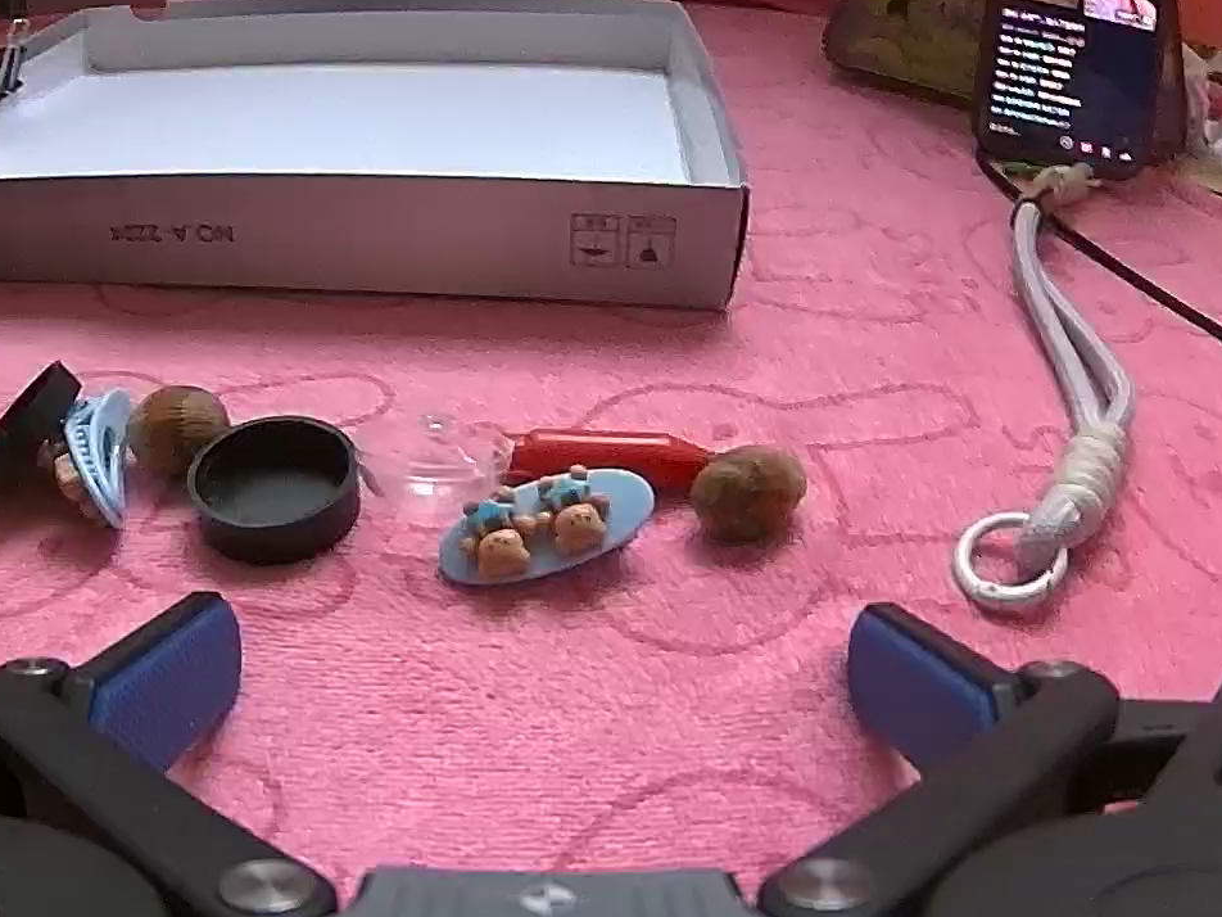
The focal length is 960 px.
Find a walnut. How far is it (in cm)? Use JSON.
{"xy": [747, 492], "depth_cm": 17.5}
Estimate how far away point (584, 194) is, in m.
0.233
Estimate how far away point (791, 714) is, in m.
0.147
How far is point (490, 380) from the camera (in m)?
0.224
